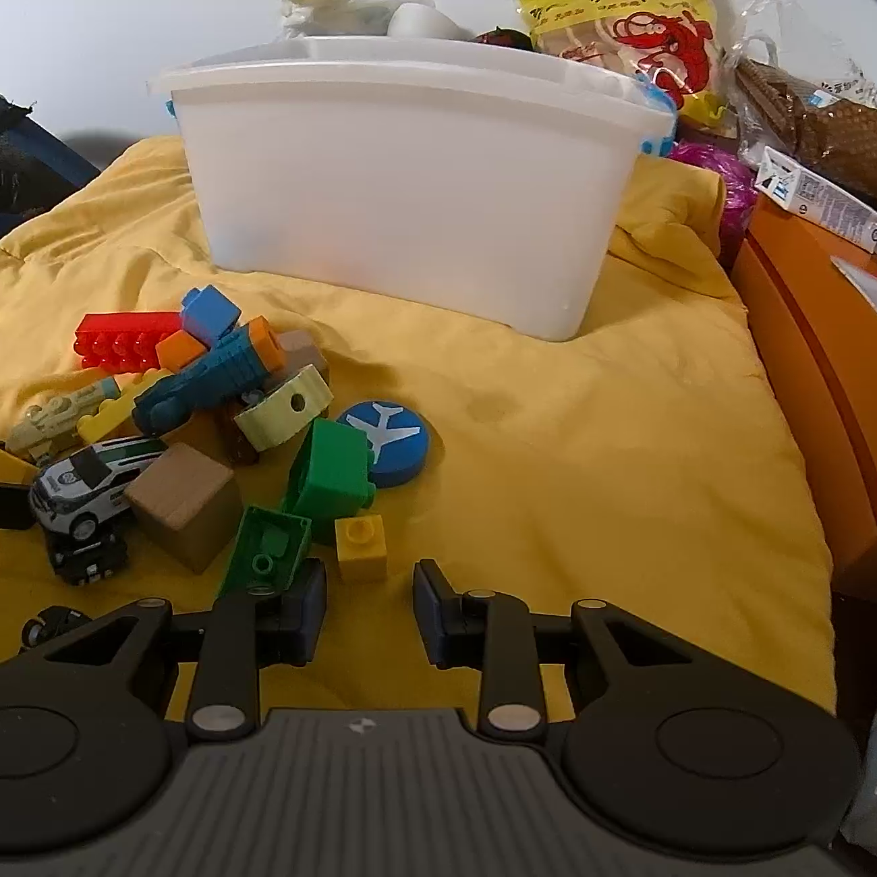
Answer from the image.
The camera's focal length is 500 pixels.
To push the wooden cube near [186, 506] away from the blue airplane disc, should I put my hand on the right or left side of the wooden cube near [186, 506], as seen from the camera?
Answer: right
If a hook dragged the wooden cube near [186, 506] horizontally until it lined up with the picture's centre, would it move left or right?
Answer: right
